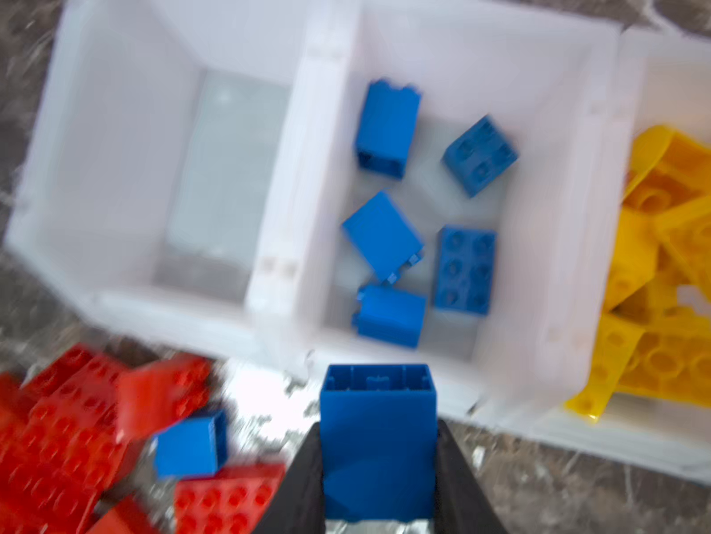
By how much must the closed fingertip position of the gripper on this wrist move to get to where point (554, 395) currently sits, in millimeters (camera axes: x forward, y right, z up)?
(26, 77, 0)

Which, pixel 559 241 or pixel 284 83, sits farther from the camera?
pixel 284 83

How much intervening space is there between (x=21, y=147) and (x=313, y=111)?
0.808ft

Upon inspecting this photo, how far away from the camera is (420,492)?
0.083 m

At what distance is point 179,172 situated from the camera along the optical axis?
21.4 centimetres

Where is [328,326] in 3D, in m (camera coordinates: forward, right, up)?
(0.199, -0.017, -0.037)

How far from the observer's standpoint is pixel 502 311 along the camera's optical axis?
16.1 centimetres

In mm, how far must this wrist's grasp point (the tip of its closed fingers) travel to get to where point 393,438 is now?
16

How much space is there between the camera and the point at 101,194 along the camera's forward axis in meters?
0.161

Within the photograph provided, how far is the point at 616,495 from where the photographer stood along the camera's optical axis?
182 millimetres

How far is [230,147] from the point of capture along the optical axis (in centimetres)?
21.4

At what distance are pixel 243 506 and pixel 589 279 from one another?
0.221m

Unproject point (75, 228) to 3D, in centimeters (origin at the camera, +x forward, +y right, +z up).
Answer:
(15.2, -13.4, 1.7)

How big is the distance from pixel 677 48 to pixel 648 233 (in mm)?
72

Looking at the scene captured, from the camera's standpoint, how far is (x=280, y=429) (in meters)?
0.205

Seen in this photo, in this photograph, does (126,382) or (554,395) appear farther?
(126,382)

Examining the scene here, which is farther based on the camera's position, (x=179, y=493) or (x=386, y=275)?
(x=179, y=493)

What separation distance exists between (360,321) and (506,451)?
0.414 ft

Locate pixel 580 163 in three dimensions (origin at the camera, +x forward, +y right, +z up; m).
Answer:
(0.117, 0.093, 0.040)

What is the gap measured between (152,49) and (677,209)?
0.274 metres

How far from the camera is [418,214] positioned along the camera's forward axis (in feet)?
0.653

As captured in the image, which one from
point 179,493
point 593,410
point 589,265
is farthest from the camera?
point 179,493

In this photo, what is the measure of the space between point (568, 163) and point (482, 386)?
0.106m

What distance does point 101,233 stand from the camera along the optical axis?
0.543ft

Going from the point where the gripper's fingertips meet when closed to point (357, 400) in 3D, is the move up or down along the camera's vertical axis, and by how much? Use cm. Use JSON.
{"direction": "up", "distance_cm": 1.7}

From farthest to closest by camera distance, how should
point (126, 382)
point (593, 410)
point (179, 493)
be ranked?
1. point (179, 493)
2. point (126, 382)
3. point (593, 410)

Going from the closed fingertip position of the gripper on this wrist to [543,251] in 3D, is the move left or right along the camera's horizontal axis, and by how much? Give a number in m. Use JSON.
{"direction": "right", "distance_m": 0.078}
